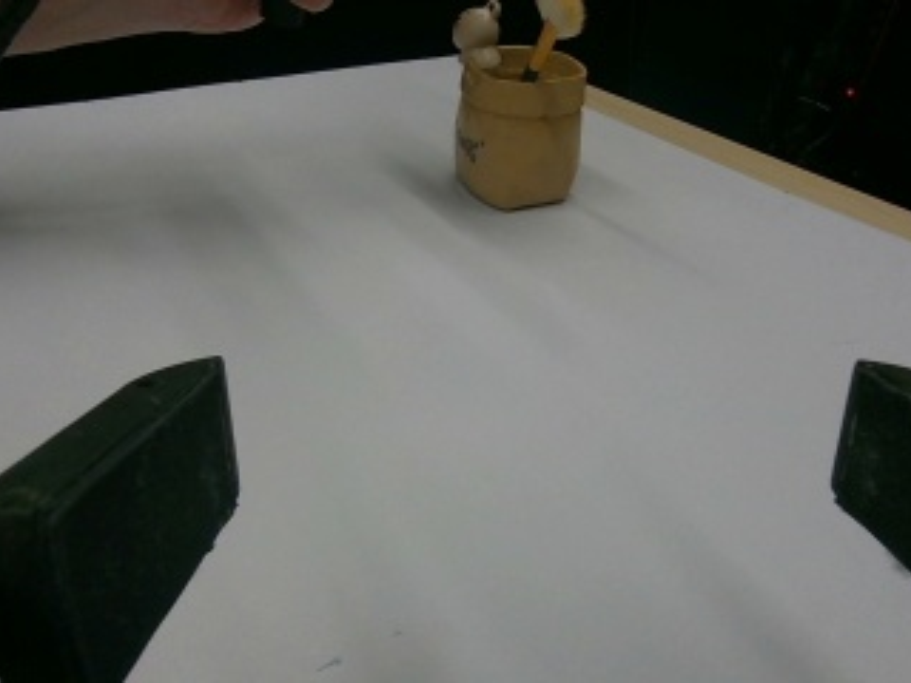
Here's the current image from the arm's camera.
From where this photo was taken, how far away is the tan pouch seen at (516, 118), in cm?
Around 33.9 centimetres.
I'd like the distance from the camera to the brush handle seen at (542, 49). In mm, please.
Roughly 349 millimetres.
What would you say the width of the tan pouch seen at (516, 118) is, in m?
The tan pouch seen at (516, 118): about 0.072 metres.
